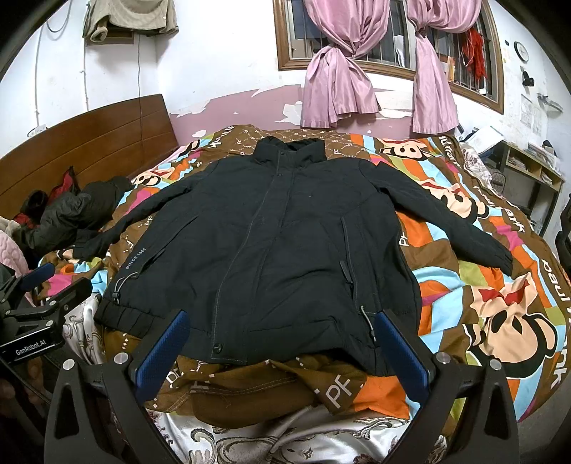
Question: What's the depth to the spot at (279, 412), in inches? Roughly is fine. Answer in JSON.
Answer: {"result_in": 6}

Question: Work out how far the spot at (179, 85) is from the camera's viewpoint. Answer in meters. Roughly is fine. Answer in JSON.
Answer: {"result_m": 1.14}

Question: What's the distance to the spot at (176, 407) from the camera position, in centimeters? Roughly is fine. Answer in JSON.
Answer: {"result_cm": 16}

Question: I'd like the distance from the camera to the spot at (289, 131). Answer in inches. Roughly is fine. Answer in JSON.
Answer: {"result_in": 47}

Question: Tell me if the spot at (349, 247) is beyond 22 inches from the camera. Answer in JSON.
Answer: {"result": false}

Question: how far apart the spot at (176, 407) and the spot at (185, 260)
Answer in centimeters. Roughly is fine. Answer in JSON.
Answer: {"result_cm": 20}

